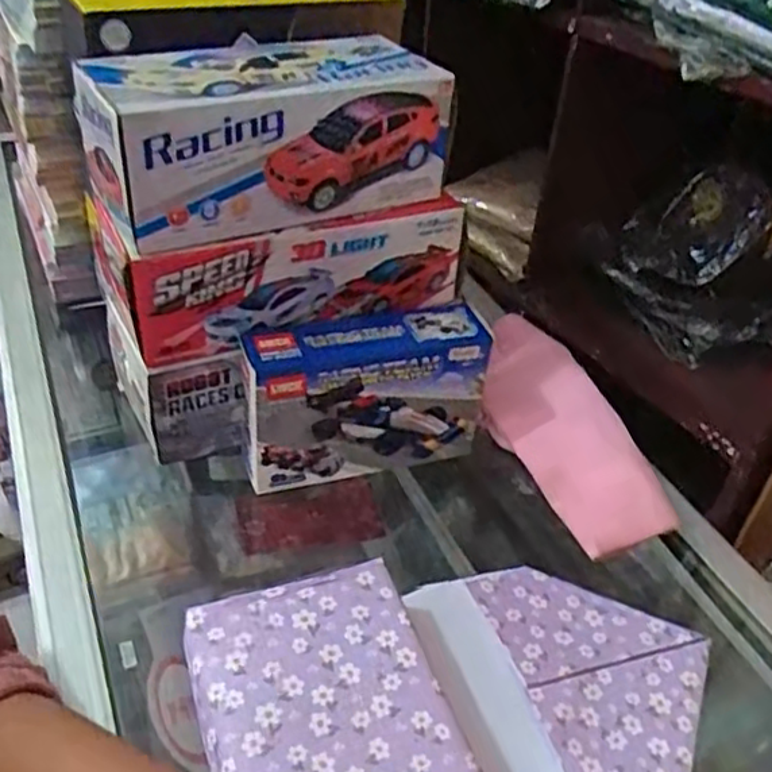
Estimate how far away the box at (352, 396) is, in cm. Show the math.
Edges: (246, 416), (484, 376)
True span ≈ 15.0 cm
Span in pixels = sqrt((484 - 246)^2 + (416 - 376)^2) = 241 px
Focal length ≈ 810 px
Depth = focal length * true span / span in pixels = 810 * 15.0 / 241 = 50.4 cm
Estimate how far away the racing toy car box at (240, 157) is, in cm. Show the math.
Edges: (85, 160), (450, 124)
True span ≈ 21.1 cm
Span in pixels = sqrt((450 - 85)^2 + (160 - 124)^2) = 367 px
Depth = focal length * true span / span in pixels = 810 * 21.1 / 367 = 46.6 cm
